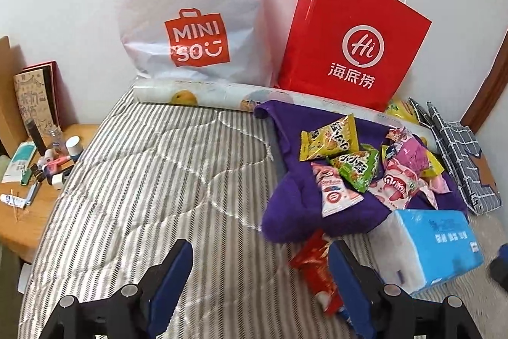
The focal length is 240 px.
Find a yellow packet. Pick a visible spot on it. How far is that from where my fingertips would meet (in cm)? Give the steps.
Where the fingertips would meet: pixel (260, 243), depth ≈ 13.1 cm
Yellow packet: pixel (337, 138), depth ≈ 29.4 cm
Forward = object depth - fingertip depth = 29.4 - 13.1 = 16.3 cm
Right of the fingertips ≈ 10.2 cm
Down from the fingertips ≈ -9.2 cm
Straight-line distance = √(forward² + right² + down²) = √(16.3² + 10.2² + (-9.2)²) = 21.3 cm
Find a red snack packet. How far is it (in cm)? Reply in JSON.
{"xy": [310, 260], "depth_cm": 18.8}
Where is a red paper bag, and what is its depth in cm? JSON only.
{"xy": [354, 40], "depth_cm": 33.3}
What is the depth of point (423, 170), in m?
0.30
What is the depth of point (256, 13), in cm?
27.6
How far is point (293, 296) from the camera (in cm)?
18.7
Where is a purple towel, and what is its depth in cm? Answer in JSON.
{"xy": [293, 214], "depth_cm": 20.8}
